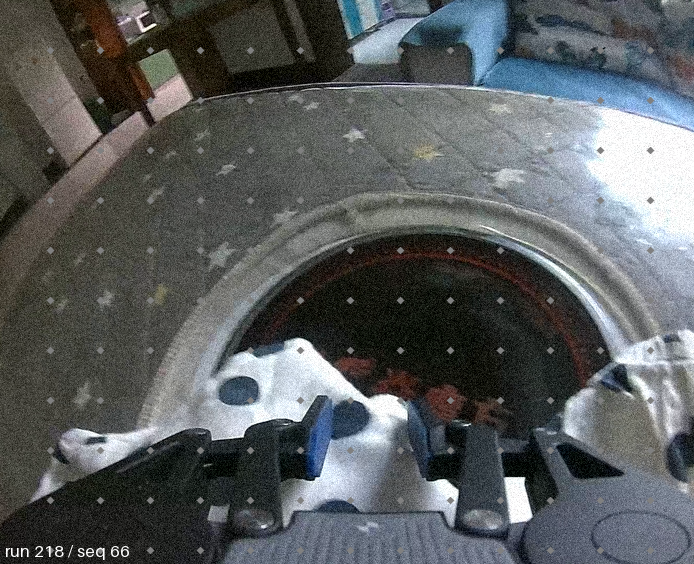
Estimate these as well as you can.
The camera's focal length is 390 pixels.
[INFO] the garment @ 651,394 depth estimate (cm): 11.2
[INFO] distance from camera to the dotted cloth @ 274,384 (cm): 16.6
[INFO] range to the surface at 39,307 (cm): 36.2
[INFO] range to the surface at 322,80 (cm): 220.9
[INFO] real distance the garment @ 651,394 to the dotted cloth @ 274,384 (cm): 15.9
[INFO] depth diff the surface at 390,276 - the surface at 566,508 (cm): 19.2
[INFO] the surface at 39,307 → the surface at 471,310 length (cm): 46.9
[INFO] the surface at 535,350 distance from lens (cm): 18.7
